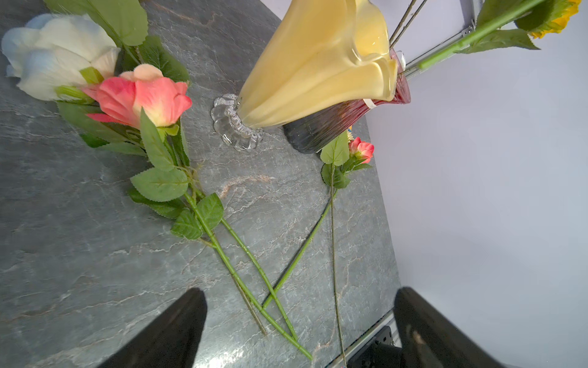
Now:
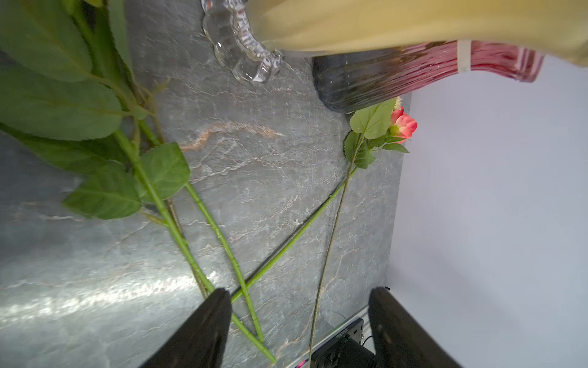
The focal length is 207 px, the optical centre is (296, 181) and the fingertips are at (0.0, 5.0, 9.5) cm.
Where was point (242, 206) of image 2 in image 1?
[258, 231]
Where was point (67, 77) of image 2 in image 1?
[166, 169]
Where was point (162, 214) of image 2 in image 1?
[212, 239]
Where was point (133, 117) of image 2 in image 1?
[190, 184]
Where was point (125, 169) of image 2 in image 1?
[191, 212]
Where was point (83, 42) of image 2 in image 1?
[169, 153]
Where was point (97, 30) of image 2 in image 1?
[173, 146]
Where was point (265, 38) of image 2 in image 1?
[251, 124]
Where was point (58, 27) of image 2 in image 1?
[161, 149]
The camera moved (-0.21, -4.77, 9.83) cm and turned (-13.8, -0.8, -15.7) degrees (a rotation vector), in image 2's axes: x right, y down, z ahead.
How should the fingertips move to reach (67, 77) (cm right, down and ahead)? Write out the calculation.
In image 1: (166, 169)
Lens distortion: small
With the camera's turn undone = (166, 169) rotated by (13.8, 0.8, 15.7) degrees = (177, 81)
Shift in x = 177 - 67 = 110 px
Pixels from centre = 177 - 296 = -119 px
Depth = (focal length * move right - pixels from centre * move ahead) / shift = (207 * (-0.21) - (-119) * 9.83) / 110 = (-43.47 - (-1169.77)) / 110 = 1126.3 / 110 = 10.2 cm
Right of the camera ~ -11.3 cm
Down from the camera ~ -4.8 cm
Offset = (right, down, depth) - fingertips = (-11.3, -4.8, 10.2) - (0.0, 5.0, 9.5) = (-11.3, -9.8, 0.7) cm
If I closed now, would that point be between the fingertips? no
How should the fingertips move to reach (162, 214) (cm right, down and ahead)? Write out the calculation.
In image 1: (212, 239)
Lens distortion: small
With the camera's turn undone = (212, 239) rotated by (13.8, 0.8, 15.7) degrees = (212, 165)
Shift in x = 212 - 162 = 50 px
Pixels from centre = 212 - 296 = -84 px
Depth = (focal length * move right - pixels from centre * move ahead) / shift = (207 * (-0.21) - (-84) * 9.83) / 50 = (-43.47 - (-825.72)) / 50 = 782.25 / 50 = 15.6 cm
Right of the camera ~ -10.1 cm
Down from the camera ~ 2.3 cm
Offset = (right, down, depth) - fingertips = (-10.1, 2.3, 15.6) - (0.0, 5.0, 9.5) = (-10.1, -2.7, 6.1) cm
If I closed now, would that point be between the fingertips? no
